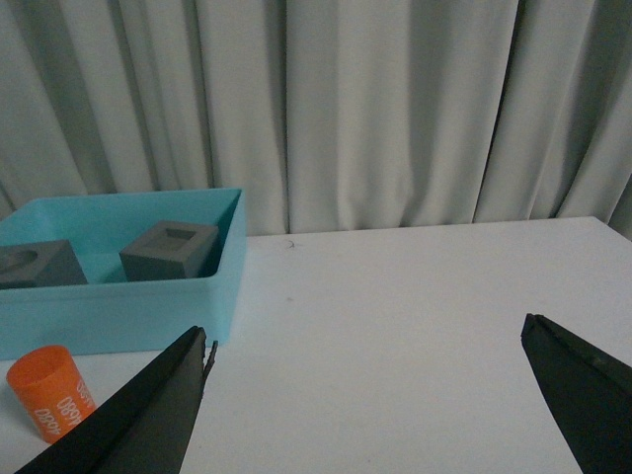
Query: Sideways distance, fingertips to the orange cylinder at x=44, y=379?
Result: 9 inches left
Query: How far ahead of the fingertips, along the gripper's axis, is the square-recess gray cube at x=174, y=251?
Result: 13 inches
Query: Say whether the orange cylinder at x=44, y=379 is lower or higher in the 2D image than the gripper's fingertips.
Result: lower
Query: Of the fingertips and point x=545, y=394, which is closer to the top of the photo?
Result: the fingertips
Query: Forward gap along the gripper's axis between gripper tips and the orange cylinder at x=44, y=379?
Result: 6 inches
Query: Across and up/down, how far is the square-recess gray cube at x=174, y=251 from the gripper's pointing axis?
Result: 7 inches left and 7 inches down
